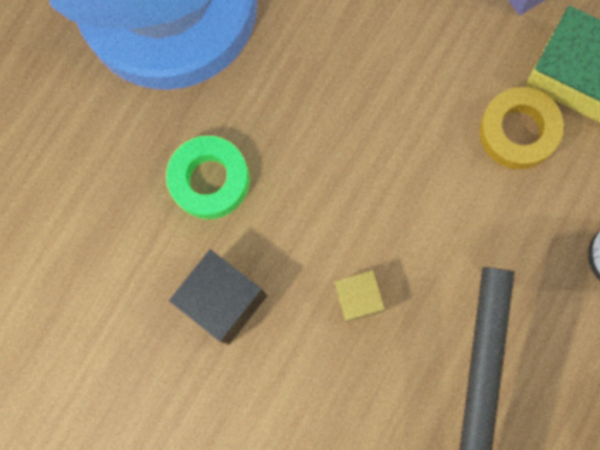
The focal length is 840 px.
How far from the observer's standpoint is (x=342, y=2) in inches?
26.56

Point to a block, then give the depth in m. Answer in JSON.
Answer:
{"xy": [359, 297], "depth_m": 0.600}

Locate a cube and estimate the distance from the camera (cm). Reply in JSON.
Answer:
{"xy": [219, 297], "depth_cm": 58.8}

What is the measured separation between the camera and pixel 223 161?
636 mm

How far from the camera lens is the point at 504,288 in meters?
0.55

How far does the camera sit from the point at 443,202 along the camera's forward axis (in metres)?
0.64

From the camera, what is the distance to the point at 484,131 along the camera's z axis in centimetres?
62.8

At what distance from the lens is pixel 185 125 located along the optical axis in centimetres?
66.3

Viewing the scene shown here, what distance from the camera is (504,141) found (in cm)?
62.5

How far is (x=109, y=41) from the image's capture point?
643 millimetres
